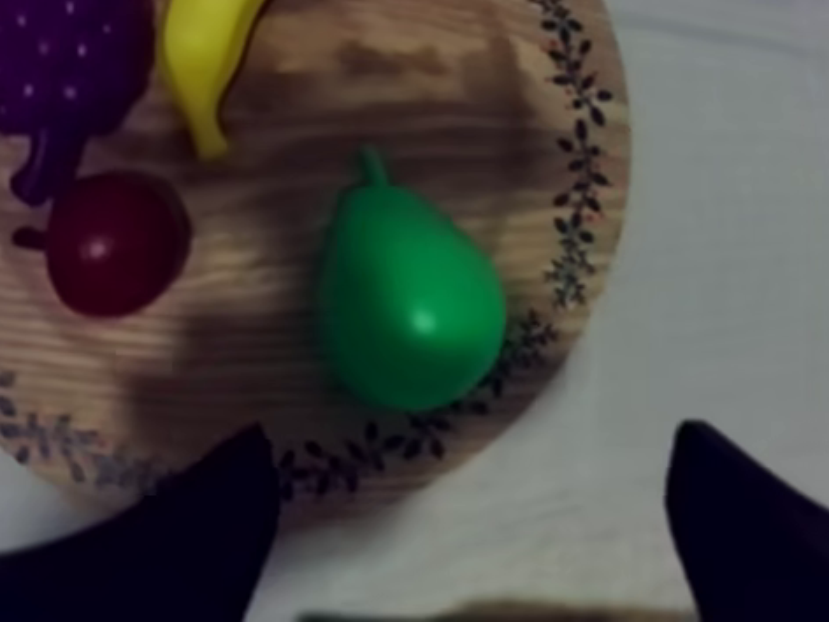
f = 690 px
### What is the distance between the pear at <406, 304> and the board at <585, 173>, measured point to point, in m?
About 0.11 meters.

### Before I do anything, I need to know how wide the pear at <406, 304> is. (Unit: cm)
About 7 centimeters.

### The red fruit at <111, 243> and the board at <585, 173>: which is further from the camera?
The board.

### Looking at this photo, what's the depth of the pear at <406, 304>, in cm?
About 20 centimeters.

